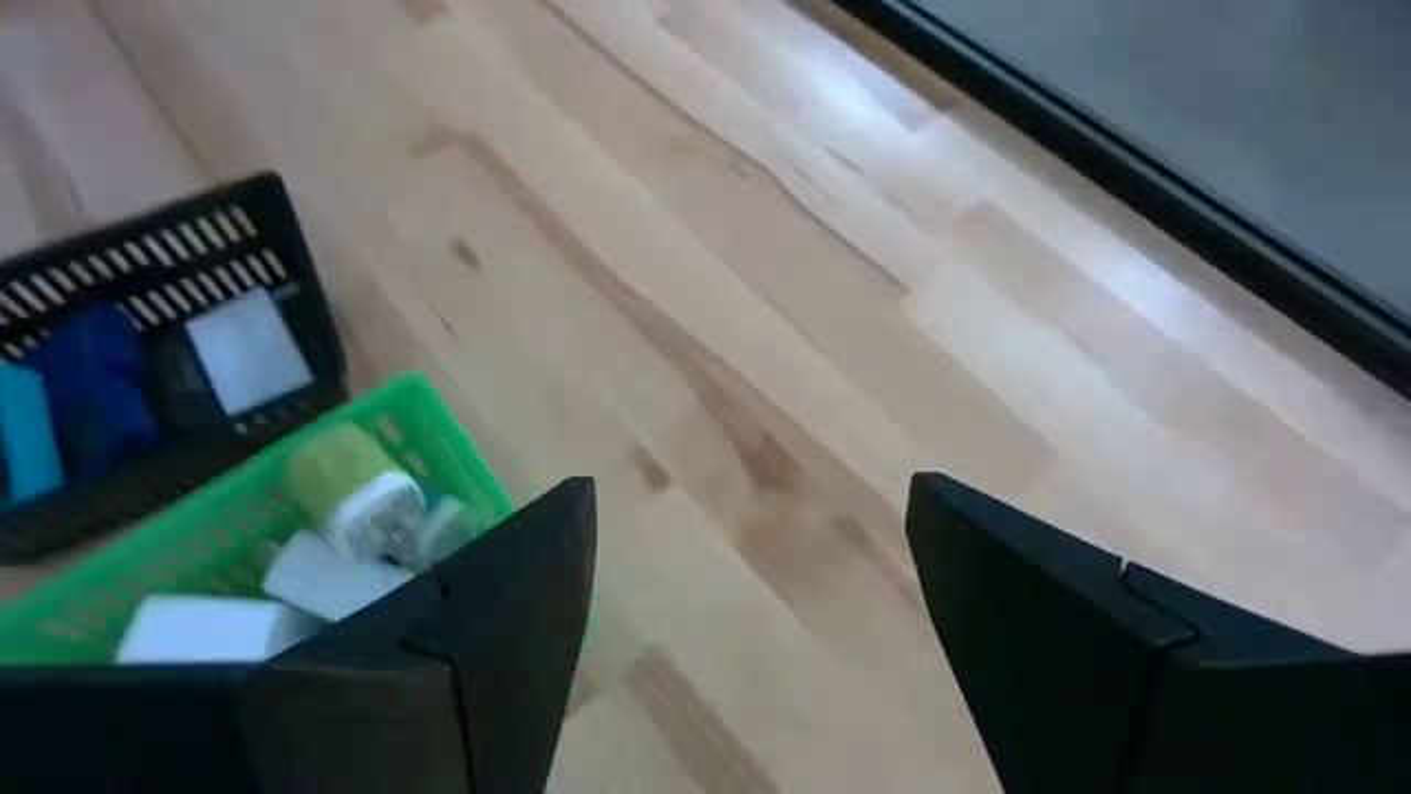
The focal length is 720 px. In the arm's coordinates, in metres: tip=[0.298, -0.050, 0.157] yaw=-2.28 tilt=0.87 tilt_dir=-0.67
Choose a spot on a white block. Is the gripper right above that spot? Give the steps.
White block: at (320, 581)
Spot straight below the gripper: (752, 676)
Gap right in the image ≈ -0.140 m
Gap up in the image ≈ 0.022 m
Image right, in the arm's axes = (cos(yaw), sin(yaw)) = (cos(-2.28), sin(-2.28)) = (-0.651, -0.759)
Image up, in the arm's axes = (-sin(yaw), cos(yaw)) = (0.759, -0.651)
Move = gap right * image right + gap up * image up = -0.140 * (-0.651, -0.759) + 0.022 * (0.759, -0.651) = (0.108, 0.092) m
New position = tip + move = (0.298, -0.050) + (0.108, 0.092) = (0.406, 0.042) m
Length of the move = sqrt(0.108^2 + 0.092^2) = 0.142 m
Lined up (within 0.02 m)? 0.142 >= 0.02, so no
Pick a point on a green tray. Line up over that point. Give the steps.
Green tray: at (203, 548)
Spot straight below the gripper: (752, 676)
Gap right in the image ≈ -0.180 m
Gap up in the image ≈ 0.031 m
Image right, in the arm's axes = (cos(yaw), sin(yaw)) = (cos(-2.28), sin(-2.28)) = (-0.651, -0.759)
Image up, in the arm's axes = (-sin(yaw), cos(yaw)) = (0.759, -0.651)
Move = gap right * image right + gap up * image up = -0.180 * (-0.651, -0.759) + 0.031 * (0.759, -0.651) = (0.141, 0.116) m
New position = tip + move = (0.298, -0.050) + (0.141, 0.116) = (0.439, 0.066) m
Length of the move = sqrt(0.141^2 + 0.116^2) = 0.183 m
Lined up before moving (within 0.02 m)? 0.183 >= 0.02, so no
